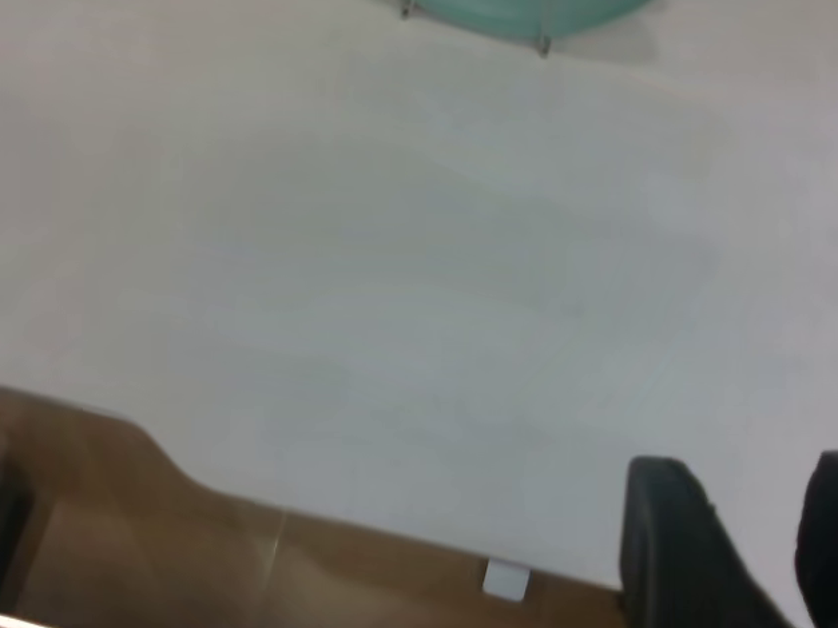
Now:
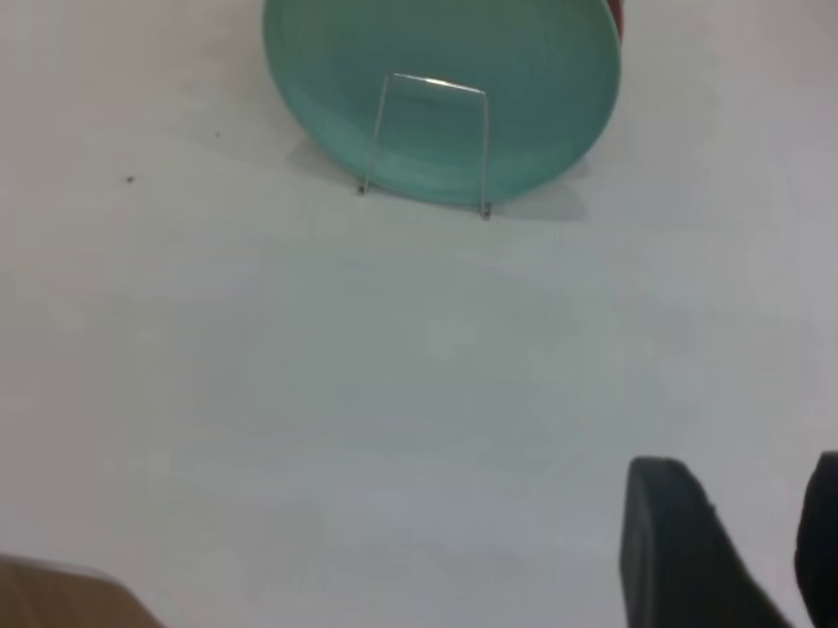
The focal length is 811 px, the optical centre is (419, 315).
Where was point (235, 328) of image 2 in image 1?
[262, 167]
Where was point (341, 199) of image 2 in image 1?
[382, 24]
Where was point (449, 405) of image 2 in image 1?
[486, 267]
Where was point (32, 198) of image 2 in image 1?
[44, 4]
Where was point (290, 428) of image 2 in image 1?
[317, 280]
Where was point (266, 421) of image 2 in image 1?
[292, 271]
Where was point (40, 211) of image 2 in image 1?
[52, 20]
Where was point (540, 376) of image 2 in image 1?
[586, 241]
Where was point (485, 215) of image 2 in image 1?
[543, 52]
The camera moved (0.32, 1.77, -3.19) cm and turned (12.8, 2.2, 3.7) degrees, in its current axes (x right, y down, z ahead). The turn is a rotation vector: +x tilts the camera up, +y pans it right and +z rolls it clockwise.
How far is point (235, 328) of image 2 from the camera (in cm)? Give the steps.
In image 1: (262, 167)
Lens distortion: small
Corrected for the turn = (262, 167) rotated by (-12.8, -2.2, -3.7) degrees = (228, 361)
Shift in y = 361 - 328 = 33 px
Pixels from centre = 361 - 315 = 46 px
Depth = (focal length × move down - pixels from centre × move ahead) / shift = (811 × 1.77 - 46 × (-3.19)) / 33 = (1435.47 - (-146.74)) / 33 = 1582.21 / 33 = 47.9 cm
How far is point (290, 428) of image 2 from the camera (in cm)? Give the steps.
In image 1: (317, 280)
Lens distortion: small
Corrected for the turn = (317, 280) rotated by (-12.8, -2.2, -3.7) degrees = (287, 471)
Shift in y = 471 - 428 = 43 px
Pixels from centre = 471 - 315 = 156 px
Depth = (focal length × move down - pixels from centre × move ahead) / shift = (811 × 1.77 - 156 × (-3.19)) / 43 = (1435.47 - (-497.64)) / 43 = 1933.11 / 43 = 45.0 cm
